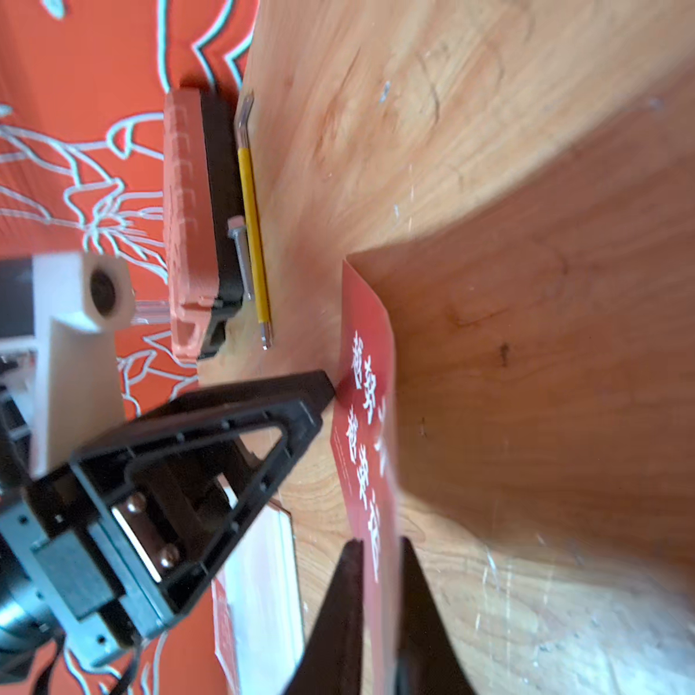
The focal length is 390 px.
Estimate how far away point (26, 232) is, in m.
0.526
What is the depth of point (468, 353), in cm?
11.8
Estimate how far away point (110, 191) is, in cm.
49.6
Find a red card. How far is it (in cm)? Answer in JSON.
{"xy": [364, 432], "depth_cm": 14.9}
